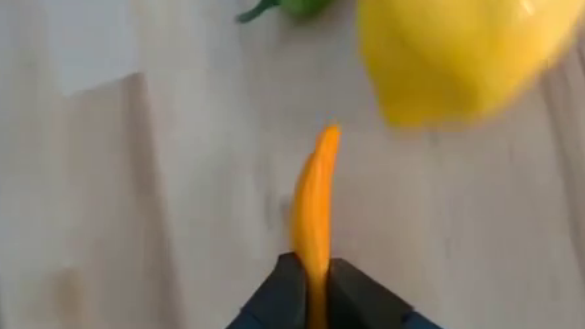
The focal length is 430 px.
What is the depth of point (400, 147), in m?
0.13
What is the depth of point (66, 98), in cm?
17.2
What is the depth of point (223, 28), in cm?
14.9
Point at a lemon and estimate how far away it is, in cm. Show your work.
Position in the image: (461, 33)
Opposite edges: (361, 45), (567, 45)
Span in pixels = 567 - 361 = 206 px
Actual span ≈ 4.2 cm
Depth = focal length * actual span / span in pixels = 430 * 4.2 / 206 = 8.8 cm
